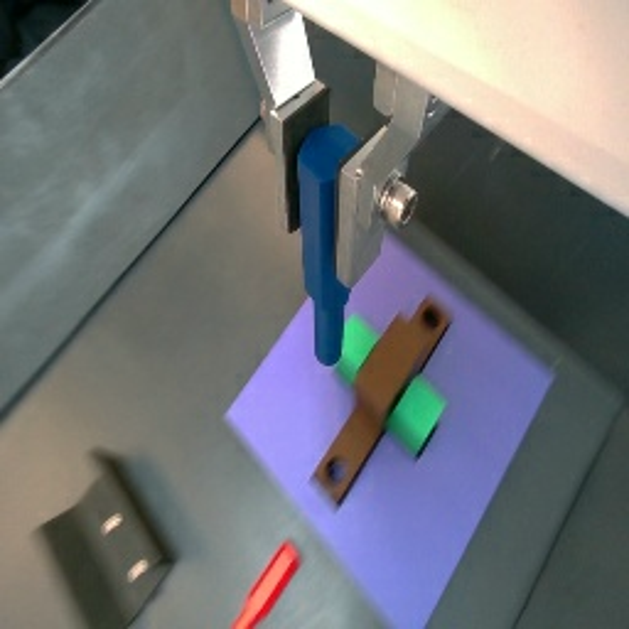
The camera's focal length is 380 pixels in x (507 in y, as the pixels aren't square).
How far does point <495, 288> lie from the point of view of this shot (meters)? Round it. Close to 0.45m.
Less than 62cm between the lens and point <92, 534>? yep
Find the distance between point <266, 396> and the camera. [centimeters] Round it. Approximately 39cm.
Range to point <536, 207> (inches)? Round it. Depth: 15in.
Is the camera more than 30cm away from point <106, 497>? yep
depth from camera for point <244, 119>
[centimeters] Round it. Looks like 57cm.
